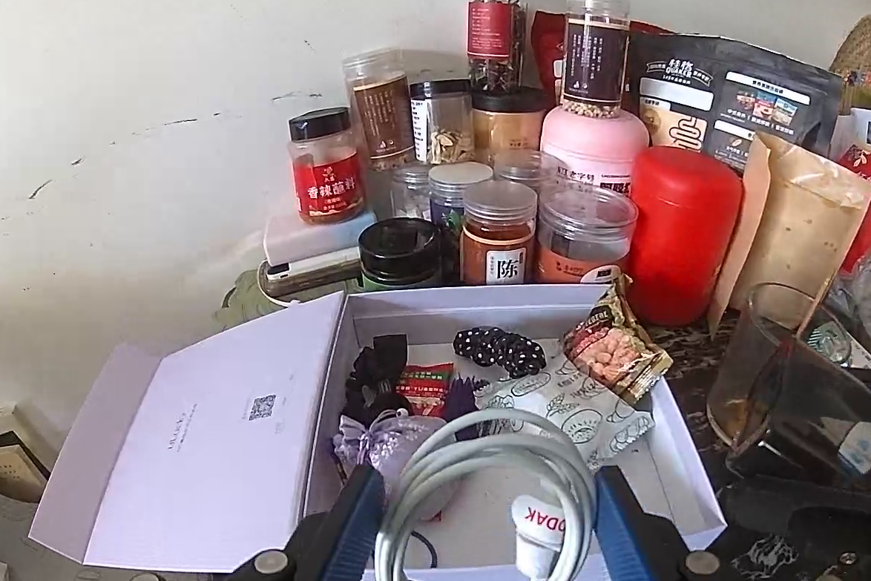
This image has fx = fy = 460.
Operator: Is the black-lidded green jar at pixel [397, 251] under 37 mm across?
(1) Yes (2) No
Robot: 2
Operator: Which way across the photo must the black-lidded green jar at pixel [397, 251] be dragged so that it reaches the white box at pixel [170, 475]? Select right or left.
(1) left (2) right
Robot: 1
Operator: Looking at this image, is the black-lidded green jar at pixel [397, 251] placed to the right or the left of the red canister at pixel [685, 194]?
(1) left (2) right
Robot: 1
